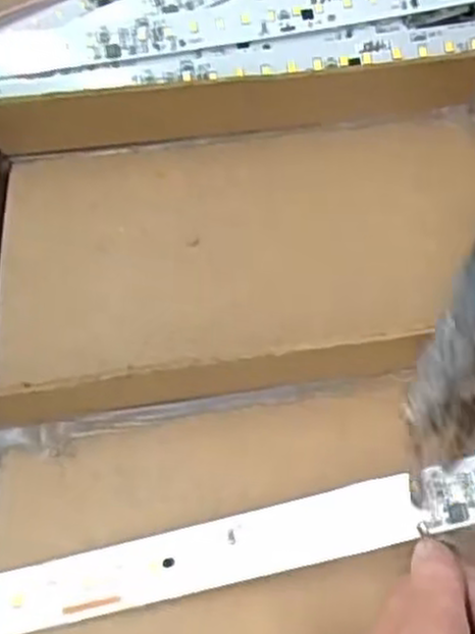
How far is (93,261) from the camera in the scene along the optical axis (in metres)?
0.289

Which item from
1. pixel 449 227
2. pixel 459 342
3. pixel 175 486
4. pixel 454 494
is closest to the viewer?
pixel 459 342

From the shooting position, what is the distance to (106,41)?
292 millimetres

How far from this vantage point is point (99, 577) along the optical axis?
0.242 meters

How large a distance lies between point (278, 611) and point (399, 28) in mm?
207

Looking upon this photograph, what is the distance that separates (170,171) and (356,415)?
117mm

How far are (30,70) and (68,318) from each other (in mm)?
95

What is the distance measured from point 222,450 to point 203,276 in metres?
0.062

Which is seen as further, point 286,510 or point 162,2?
point 162,2

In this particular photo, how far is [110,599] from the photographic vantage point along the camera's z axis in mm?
239

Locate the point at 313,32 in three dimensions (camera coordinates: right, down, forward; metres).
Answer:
(0.029, -0.109, 0.288)

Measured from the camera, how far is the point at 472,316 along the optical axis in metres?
0.188

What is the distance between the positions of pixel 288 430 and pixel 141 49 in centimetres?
15.1

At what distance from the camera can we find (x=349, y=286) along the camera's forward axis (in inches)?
10.90

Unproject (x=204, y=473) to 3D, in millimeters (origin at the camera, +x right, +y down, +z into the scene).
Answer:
(-10, 48, 256)

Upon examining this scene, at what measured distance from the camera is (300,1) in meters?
0.290

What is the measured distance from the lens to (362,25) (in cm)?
28.7

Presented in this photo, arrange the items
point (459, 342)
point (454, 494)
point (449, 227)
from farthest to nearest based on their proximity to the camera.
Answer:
1. point (449, 227)
2. point (454, 494)
3. point (459, 342)

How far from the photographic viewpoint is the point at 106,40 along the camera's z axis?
29.2 cm

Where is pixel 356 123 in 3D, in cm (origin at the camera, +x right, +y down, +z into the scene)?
(4.7, -7.6, 30.1)

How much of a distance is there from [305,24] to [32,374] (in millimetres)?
161

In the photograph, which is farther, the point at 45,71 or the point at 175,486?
the point at 45,71

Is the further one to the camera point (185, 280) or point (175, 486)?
point (185, 280)
